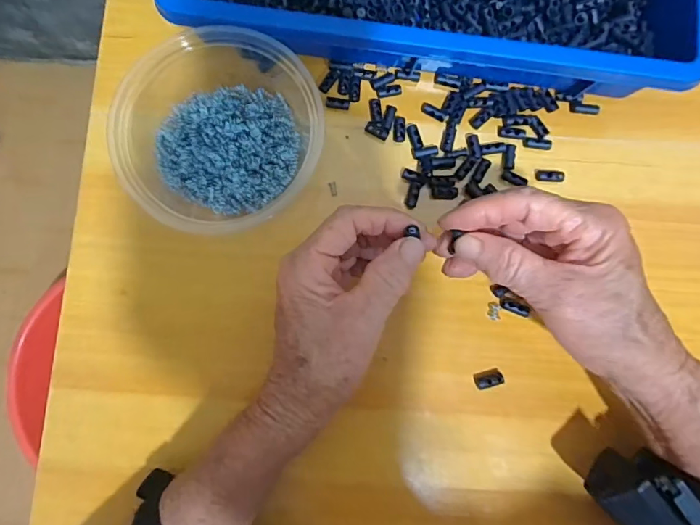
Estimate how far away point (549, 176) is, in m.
0.339
